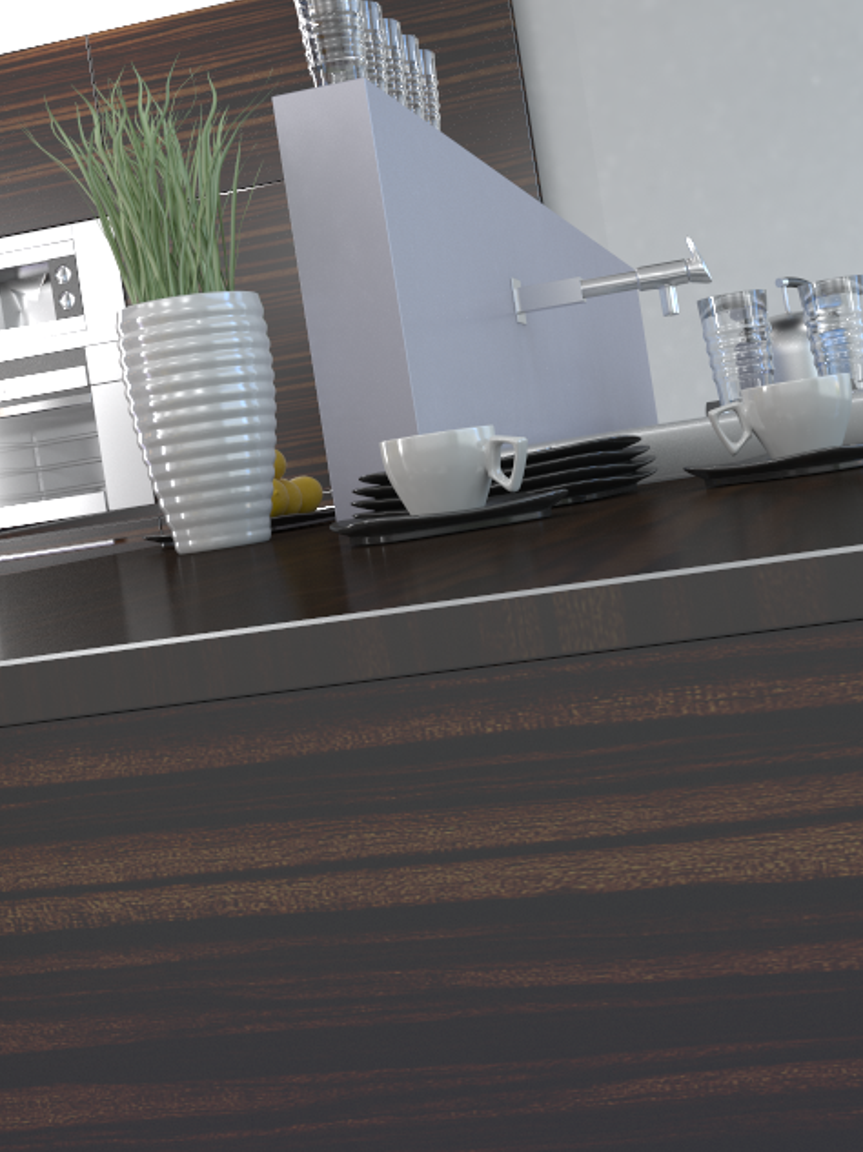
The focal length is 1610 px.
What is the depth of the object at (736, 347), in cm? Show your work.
Edges: (716, 295), (738, 400)
Actual size ≈ 11.0 cm
Size in the image = √((738 − 716)² + (400 − 295)²) = 107 px
Distance = focal length × actual size ÷ size in the image = 1610 × 11.0 ÷ 107 = 165.5 cm
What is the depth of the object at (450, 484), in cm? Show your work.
Edges: (336, 526), (564, 490)
Actual size ≈ 15.6 cm
Size in the image = √((564 − 336)² + (526 − 490)²) = 231 px
Distance = focal length × actual size ÷ size in the image = 1610 × 15.6 ÷ 231 = 108.7 cm
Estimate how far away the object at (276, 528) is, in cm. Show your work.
Edges: (150, 541), (335, 514)
Actual size ≈ 23.2 cm
Size in the image = √((335 − 150)² + (541 − 514)²) = 187 px
Distance = focal length × actual size ÷ size in the image = 1610 × 23.2 ÷ 187 = 199.7 cm
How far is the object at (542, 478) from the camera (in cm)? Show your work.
Edges: (352, 503), (653, 472)
Actual size ≈ 25.2 cm
Size in the image = √((653 − 352)² + (503 − 472)²) = 303 px
Distance = focal length × actual size ÷ size in the image = 1610 × 25.2 ÷ 303 = 133.9 cm
